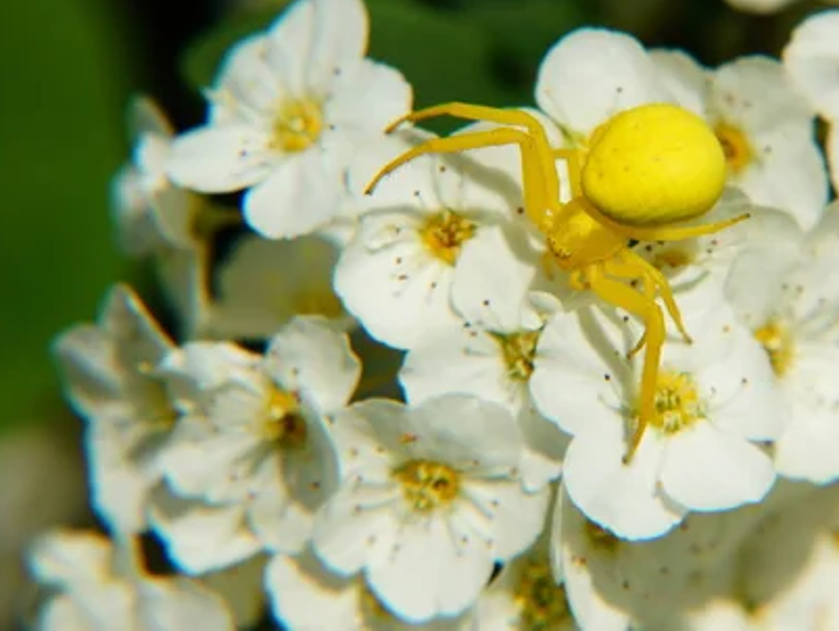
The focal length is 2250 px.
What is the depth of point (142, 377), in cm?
9.4
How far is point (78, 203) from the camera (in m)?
0.13
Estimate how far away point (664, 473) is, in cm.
8.6
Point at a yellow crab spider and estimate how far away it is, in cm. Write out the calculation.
Pixel: (608, 203)
Endpoints: (453, 103), (687, 337)
Apparent size = √((687 − 453)² + (337 − 103)²) = 331 px
Physical size ≈ 1.3 cm
Depth = focal length × physical size / apparent size = 2250 × 1.3 / 331 = 8.8 cm
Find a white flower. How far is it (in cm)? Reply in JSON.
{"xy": [812, 356], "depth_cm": 9.1}
